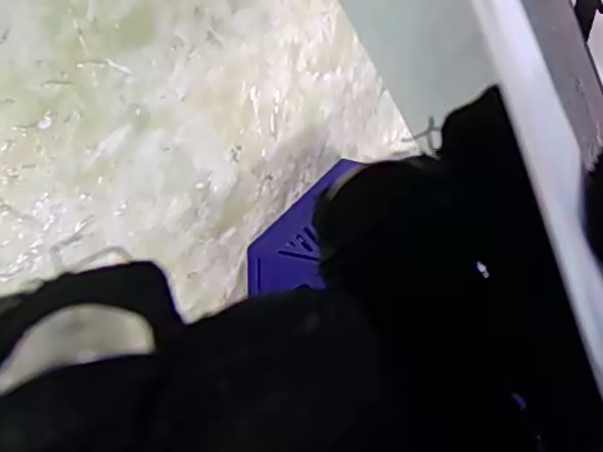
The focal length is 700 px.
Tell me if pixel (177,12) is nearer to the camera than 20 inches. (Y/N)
Y
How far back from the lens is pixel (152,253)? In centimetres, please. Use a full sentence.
In this image, the depth of pixel (152,253) is roughly 35.2 centimetres.
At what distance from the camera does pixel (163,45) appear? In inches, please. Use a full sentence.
Pixel (163,45) has a depth from the camera of 12.8 inches.
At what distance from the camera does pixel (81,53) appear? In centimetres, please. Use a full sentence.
The depth of pixel (81,53) is 28.1 centimetres.
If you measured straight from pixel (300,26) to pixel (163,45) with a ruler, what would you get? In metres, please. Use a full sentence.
distance from pixel (300,26) to pixel (163,45) is roughly 0.145 metres
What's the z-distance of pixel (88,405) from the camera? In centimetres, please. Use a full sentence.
The camera sees pixel (88,405) at a depth of 7.0 centimetres.
